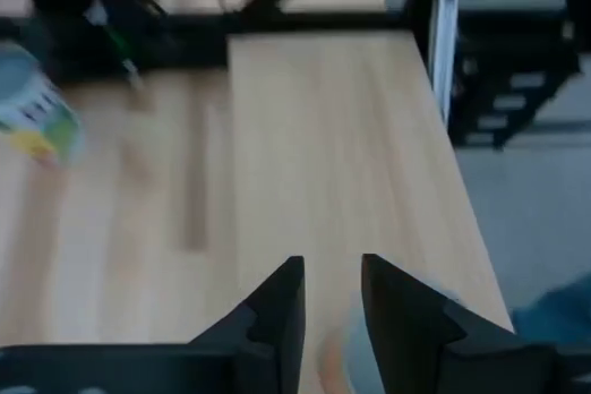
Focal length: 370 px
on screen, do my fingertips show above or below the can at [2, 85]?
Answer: Below.
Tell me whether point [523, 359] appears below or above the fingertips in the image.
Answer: Below.
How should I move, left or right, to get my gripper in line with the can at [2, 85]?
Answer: left
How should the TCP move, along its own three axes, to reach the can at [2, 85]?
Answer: 9.8 in left, 1.9 in up, 8.3 in forward.
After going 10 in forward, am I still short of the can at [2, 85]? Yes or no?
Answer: No.
